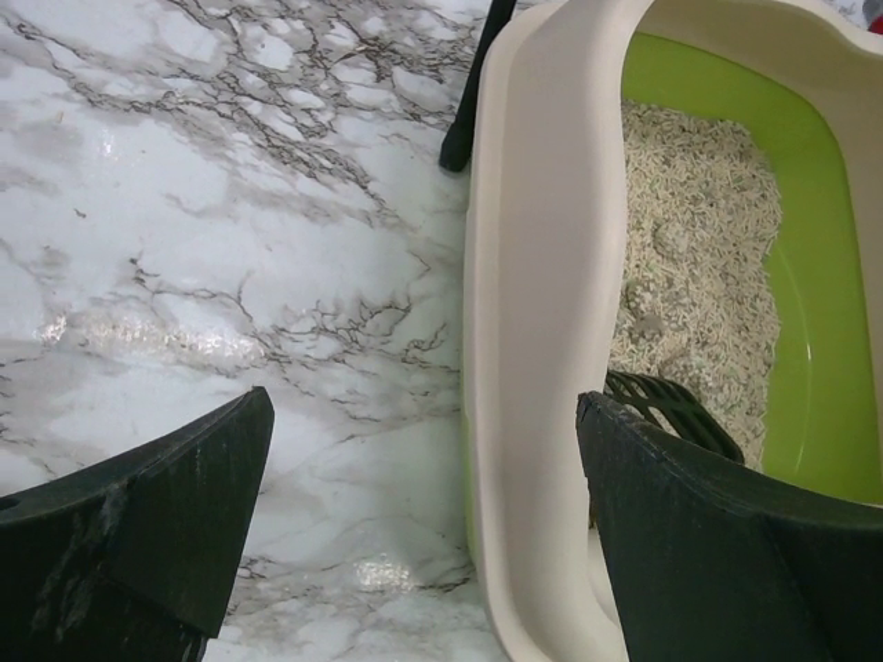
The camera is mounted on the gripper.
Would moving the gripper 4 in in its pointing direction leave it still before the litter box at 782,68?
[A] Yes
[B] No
A
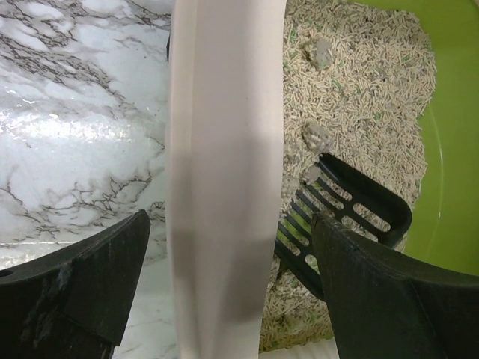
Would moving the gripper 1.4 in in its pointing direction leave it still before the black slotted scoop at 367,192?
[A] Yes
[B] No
A
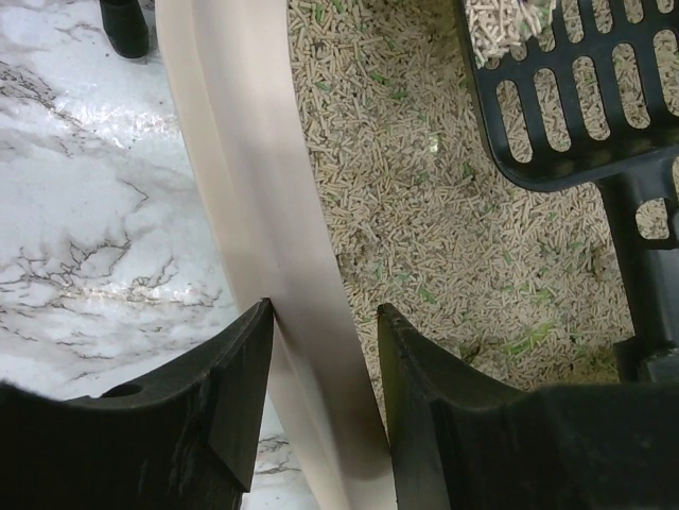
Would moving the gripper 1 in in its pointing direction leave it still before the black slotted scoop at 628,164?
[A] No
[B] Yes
B
